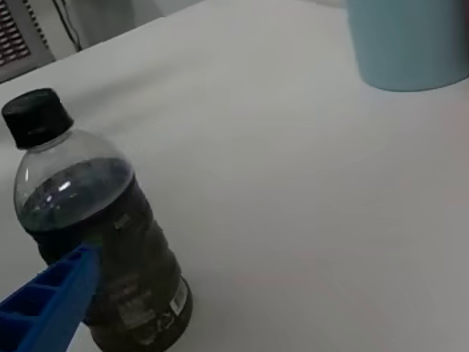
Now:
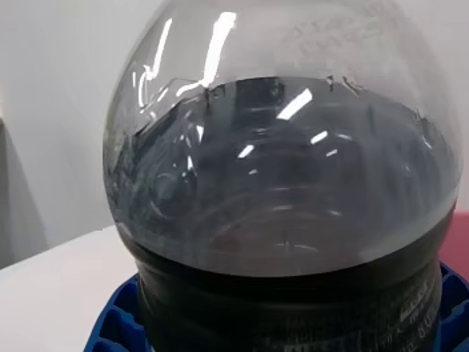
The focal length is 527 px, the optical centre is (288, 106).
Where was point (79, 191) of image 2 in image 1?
out of view
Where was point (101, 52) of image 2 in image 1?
out of view
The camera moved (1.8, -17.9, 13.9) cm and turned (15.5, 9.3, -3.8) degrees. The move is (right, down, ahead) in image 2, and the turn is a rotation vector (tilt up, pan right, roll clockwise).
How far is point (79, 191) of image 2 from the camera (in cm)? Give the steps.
In image 1: out of view, so can't triangulate
Depth ≈ 115.0 cm
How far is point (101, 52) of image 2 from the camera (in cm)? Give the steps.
In image 1: out of view, so can't triangulate
Depth ≈ 88.4 cm
